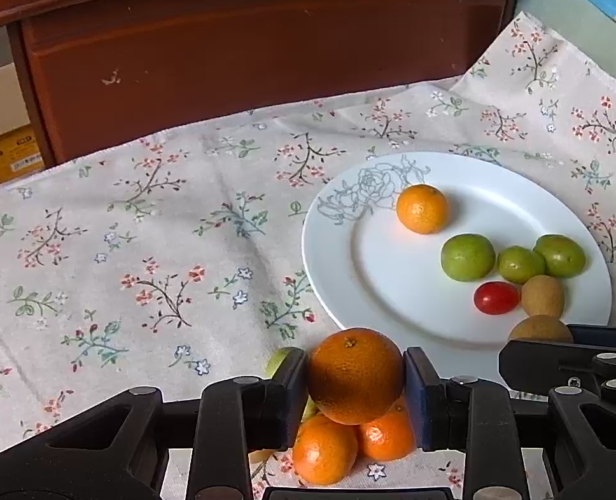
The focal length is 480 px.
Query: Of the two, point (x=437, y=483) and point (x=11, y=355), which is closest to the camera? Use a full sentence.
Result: In this photo, of point (x=437, y=483) and point (x=11, y=355), the one closer to the camera is point (x=437, y=483).
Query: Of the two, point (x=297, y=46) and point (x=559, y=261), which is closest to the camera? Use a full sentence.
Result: In this photo, of point (x=297, y=46) and point (x=559, y=261), the one closer to the camera is point (x=559, y=261).
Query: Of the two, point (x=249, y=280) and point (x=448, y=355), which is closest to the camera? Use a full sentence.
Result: In this photo, of point (x=249, y=280) and point (x=448, y=355), the one closer to the camera is point (x=448, y=355).
